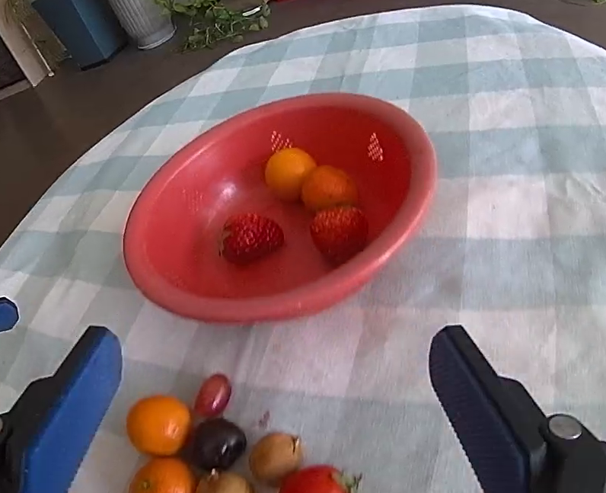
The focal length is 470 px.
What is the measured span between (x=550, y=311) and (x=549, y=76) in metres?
0.237

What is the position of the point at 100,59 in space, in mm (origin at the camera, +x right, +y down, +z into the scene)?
(-1151, -1051, 2324)

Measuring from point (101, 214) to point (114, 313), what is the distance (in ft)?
0.419

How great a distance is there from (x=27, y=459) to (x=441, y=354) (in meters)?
0.094

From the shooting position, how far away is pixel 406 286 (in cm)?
26.6

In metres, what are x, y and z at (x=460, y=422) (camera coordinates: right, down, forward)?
(0.036, 0.041, 0.097)

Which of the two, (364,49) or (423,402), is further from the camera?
(364,49)

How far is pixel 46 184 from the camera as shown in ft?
5.440

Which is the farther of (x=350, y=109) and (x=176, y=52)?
(x=176, y=52)

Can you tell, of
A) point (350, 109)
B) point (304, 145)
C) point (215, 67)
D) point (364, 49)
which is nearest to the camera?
point (350, 109)

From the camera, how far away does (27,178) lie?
1764 millimetres

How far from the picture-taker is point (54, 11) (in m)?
2.078

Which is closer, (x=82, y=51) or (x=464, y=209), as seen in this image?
(x=464, y=209)

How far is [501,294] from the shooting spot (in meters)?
0.242

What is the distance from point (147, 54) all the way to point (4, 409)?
228.2 centimetres

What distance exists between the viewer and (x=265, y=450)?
0.670 ft

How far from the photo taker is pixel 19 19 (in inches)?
94.20

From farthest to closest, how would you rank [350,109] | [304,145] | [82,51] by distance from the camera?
[82,51] → [304,145] → [350,109]

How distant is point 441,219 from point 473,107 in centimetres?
12.7

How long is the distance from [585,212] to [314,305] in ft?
0.604

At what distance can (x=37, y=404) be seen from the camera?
78 millimetres

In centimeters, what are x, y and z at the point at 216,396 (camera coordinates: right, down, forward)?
(-4.6, 8.3, 24.3)

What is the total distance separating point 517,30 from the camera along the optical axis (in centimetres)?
41.3
